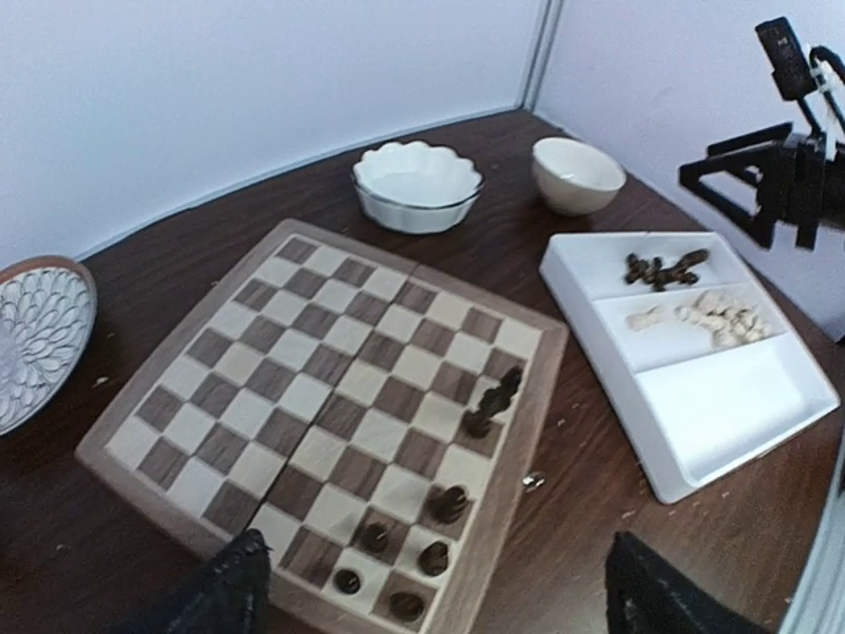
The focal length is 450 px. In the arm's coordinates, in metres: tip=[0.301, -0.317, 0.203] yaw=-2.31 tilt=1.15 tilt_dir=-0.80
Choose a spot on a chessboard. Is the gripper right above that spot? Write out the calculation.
Chessboard: pixel (306, 412)
Where the gripper would land: (401, 615)
Offset right in the picture ≈ -0.069 m
Offset up in the picture ≈ 0.126 m
Picture right, in the arm's axes = (cos(yaw), sin(yaw)) = (cos(-2.31), sin(-2.31)) = (-0.674, -0.739)
Picture up, in the arm's axes = (-sin(yaw), cos(yaw)) = (0.739, -0.674)
Move = offset right × picture right + offset up × picture up = -0.069 × (-0.674, -0.739) + 0.126 × (0.739, -0.674) = (0.140, -0.034) m
New position = tip + move = (0.301, -0.317) + (0.140, -0.034) = (0.441, -0.351) m
Distance to move = √(0.140² + (-0.034)²) = 0.144 m
Lined up (within 0.02 m)? 0.144 ≥ 0.02, so no
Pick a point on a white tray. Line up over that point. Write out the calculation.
White tray: pixel (703, 410)
Where the gripper would land: (401, 615)
Offset right in the picture ≈ 0.271 m
Offset up in the picture ≈ 0.161 m
Picture right, in the arm's axes = (cos(yaw), sin(yaw)) = (cos(-2.31), sin(-2.31)) = (-0.674, -0.739)
Picture up, in the arm's axes = (-sin(yaw), cos(yaw)) = (0.739, -0.674)
Move = offset right × picture right + offset up × picture up = 0.271 × (-0.674, -0.739) + 0.161 × (0.739, -0.674) = (-0.064, -0.309) m
New position = tip + move = (0.301, -0.317) + (-0.064, -0.309) = (0.237, -0.626) m
Distance to move = √((-0.064)² + (-0.309)²) = 0.316 m
Lined up already (within 0.02 m)? 0.316 ≥ 0.02, so no
